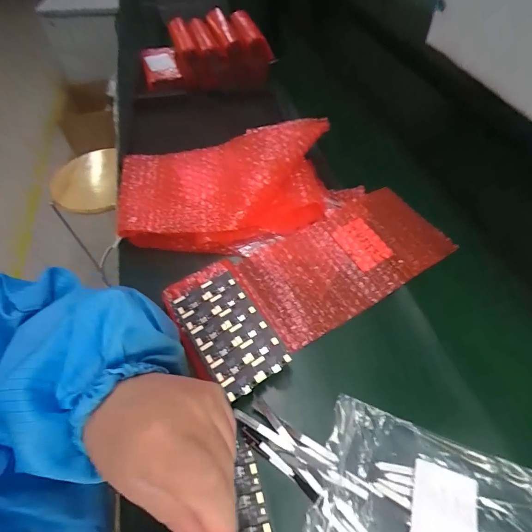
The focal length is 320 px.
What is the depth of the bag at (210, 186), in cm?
45.3
